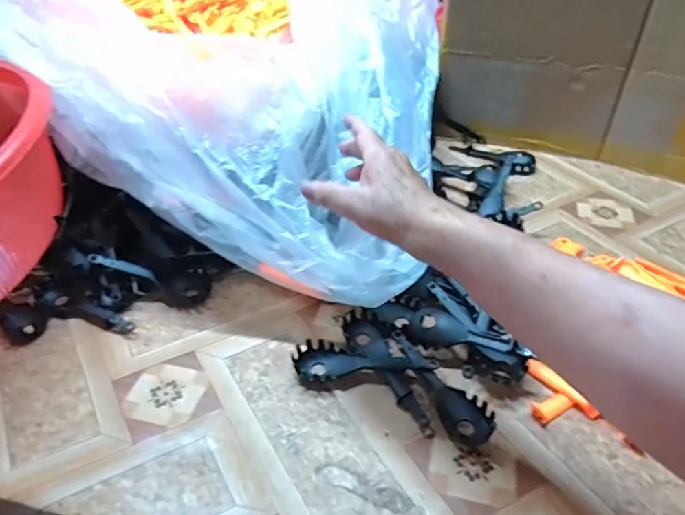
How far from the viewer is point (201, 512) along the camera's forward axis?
1.182 ft

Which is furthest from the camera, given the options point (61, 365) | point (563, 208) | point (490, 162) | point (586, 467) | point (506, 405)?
point (490, 162)

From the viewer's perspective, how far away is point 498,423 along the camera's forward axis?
1.335ft

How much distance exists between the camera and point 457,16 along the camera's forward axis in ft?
2.191

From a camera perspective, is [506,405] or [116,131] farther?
[116,131]

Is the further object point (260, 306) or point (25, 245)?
point (25, 245)

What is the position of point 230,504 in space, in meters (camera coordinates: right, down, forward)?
(-0.083, 0.181, 0.365)

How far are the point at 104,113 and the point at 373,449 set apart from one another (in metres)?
0.395

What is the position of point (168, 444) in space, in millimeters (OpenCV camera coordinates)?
(-141, 151, 401)

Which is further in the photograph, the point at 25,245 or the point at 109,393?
the point at 25,245

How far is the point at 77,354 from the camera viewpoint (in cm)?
46.9

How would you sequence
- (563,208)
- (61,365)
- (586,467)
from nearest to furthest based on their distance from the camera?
(586,467) < (61,365) < (563,208)

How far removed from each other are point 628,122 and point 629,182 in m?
0.085

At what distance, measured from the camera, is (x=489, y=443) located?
15.48 inches

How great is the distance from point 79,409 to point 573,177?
0.652 m

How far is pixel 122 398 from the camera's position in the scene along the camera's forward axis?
0.432 meters

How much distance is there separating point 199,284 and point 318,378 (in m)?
0.175

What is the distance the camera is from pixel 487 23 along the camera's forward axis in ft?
2.186

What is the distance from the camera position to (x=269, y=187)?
0.471 m

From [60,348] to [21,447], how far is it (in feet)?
0.333

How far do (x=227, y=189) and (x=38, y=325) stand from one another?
0.238 m

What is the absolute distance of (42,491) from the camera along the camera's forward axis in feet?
1.226

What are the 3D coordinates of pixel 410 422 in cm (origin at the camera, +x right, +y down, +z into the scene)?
(5.6, 13.6, 40.9)
